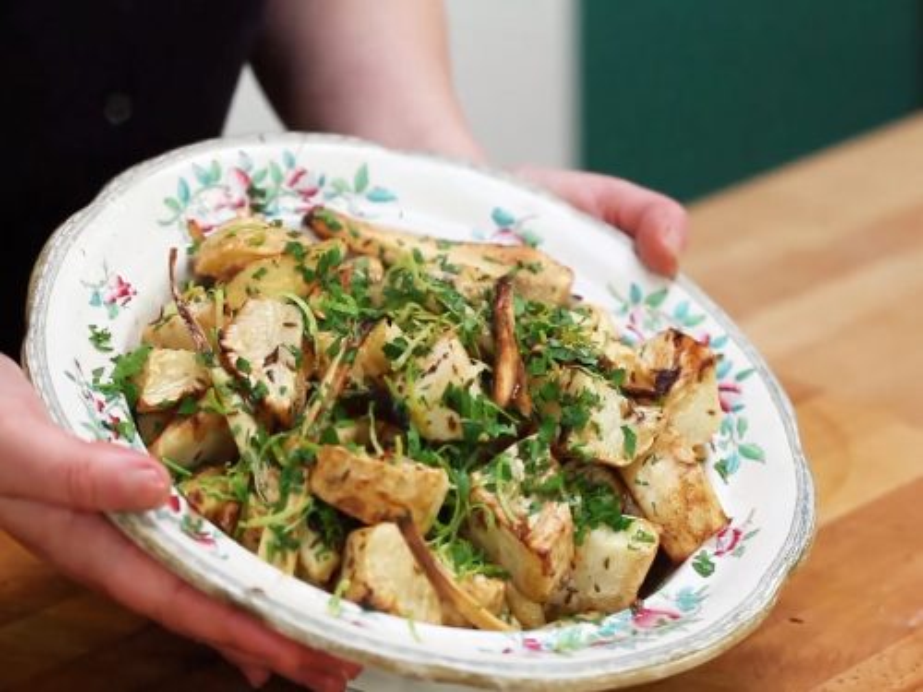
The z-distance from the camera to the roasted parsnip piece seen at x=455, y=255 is 0.911 m.
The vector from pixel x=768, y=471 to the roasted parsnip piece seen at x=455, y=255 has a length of 0.138 m.
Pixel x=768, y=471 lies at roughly 0.894 m from the camera.
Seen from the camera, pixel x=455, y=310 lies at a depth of 0.865 m.
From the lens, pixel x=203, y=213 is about 0.918 m away.
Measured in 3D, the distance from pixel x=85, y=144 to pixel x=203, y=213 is 0.144 m.
